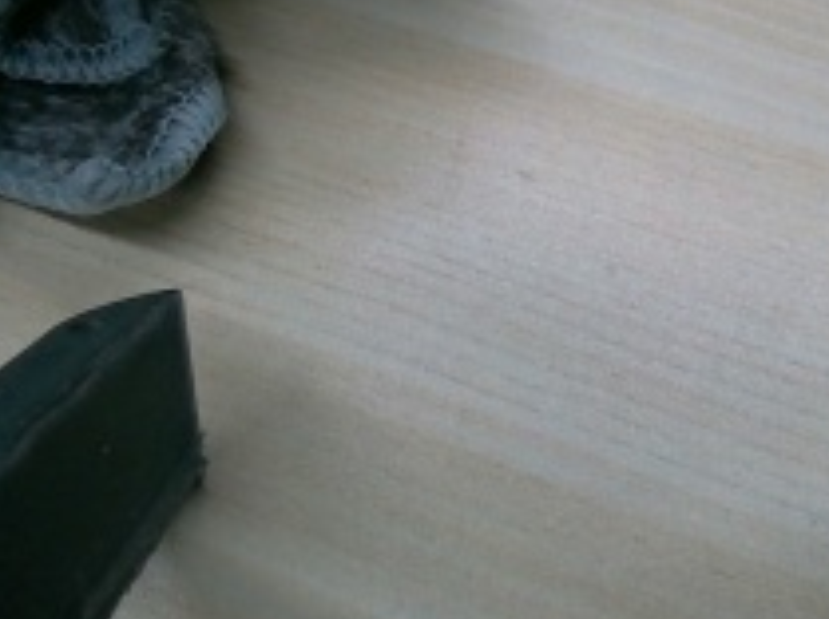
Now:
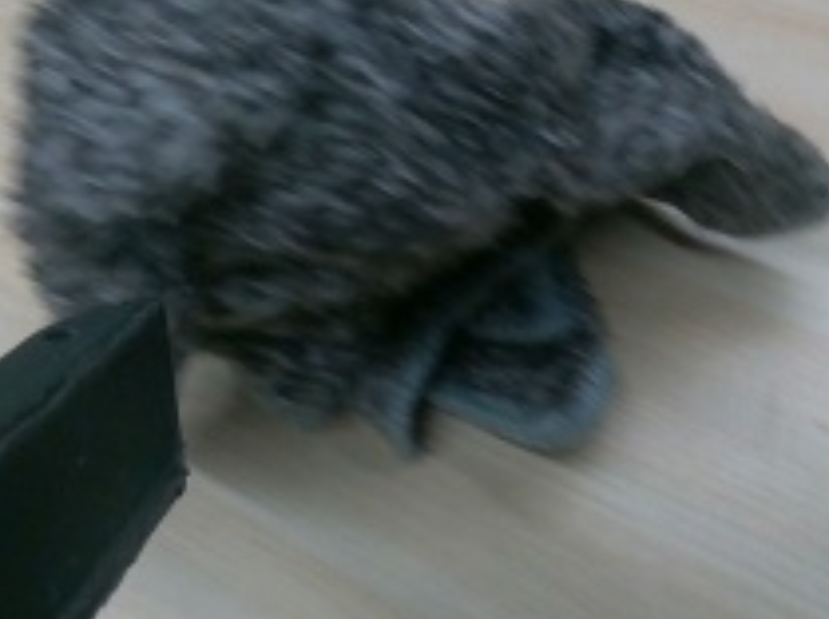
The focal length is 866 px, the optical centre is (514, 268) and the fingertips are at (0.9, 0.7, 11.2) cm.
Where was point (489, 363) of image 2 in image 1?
[42, 115]
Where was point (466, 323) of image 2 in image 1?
out of view
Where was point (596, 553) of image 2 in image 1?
[201, 363]
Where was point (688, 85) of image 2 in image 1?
out of view
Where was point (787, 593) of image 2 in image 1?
[465, 389]
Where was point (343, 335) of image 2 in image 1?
out of view
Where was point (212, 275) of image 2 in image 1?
out of view
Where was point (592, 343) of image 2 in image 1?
[191, 76]
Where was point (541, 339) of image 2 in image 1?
[113, 74]
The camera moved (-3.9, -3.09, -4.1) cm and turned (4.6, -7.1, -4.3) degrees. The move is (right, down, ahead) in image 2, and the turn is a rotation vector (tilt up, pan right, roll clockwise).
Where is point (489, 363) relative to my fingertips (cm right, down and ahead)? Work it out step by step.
Same point in image 1: (42, 115)
Lens distortion: small
With the camera's turn undone = (42, 115) rotated by (-4.6, 7.1, 4.3) degrees = (187, 164)
Disparity in x = 187 - 489 = -302 px
Pixels from centre = 187 - 514 = -327 px
Depth = (focal length * move right - pixels from centre * move ahead) / disparity = (866 * (-3.9) - (-327) * (-4.1)) / (-302) = (-3377.4 - 1340.7) / (-302) = -4718.1 / (-302) = 15.6 cm
Right of the camera = (x - centre x) * depth / focal length = (489 - 514) * 15.6 / 866 = -0.5 cm
Down from the camera = (y - centre y) * depth / focal length = (363 - 268) * 15.6 / 866 = 1.7 cm
Offset = (right, down, depth) - fingertips = (-0.5, 1.7, 15.6) - (0.9, 0.7, 11.2) = (-1.4, 1.0, 4.4) cm
If I closed now, would that point be between the fingertips? no
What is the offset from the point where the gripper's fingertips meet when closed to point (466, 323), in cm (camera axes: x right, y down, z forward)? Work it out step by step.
Same point in image 1: out of view, so can't triangulate
Estimated depth: about 15.5 cm
Right of the camera = (x - centre x) * depth / focal length = (466 - 514) * 15.5 / 866 = -0.9 cm
Down from the camera = (y - centre y) * depth / focal length = (323 - 268) * 15.5 / 866 = 1.0 cm
Offset = (right, down, depth) - fingertips = (-0.9, 1.0, 15.5) - (0.9, 0.7, 11.2) = (-1.8, 0.3, 4.3) cm
If I closed now, would that point be between the fingertips? no
